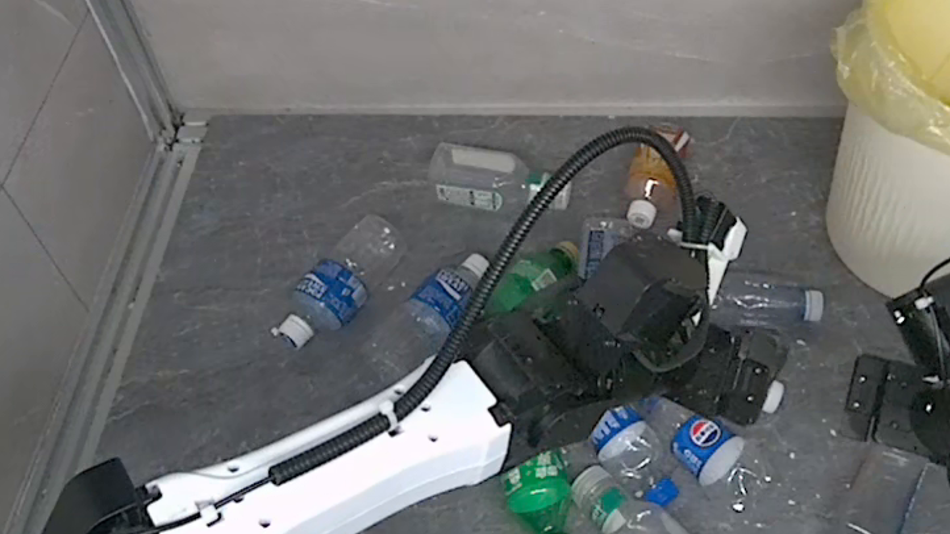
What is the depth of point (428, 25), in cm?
116.4
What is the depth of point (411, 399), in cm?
51.7
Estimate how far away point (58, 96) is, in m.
1.02
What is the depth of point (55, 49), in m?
1.05
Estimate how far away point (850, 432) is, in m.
0.76
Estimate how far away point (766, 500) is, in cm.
89.5
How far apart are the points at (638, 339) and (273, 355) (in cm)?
55.8
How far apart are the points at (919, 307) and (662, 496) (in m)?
0.35
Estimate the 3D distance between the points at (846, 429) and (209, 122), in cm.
89.0
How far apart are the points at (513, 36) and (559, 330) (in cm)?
64.5
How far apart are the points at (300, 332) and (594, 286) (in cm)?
50.6
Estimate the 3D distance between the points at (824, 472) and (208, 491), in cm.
64.3
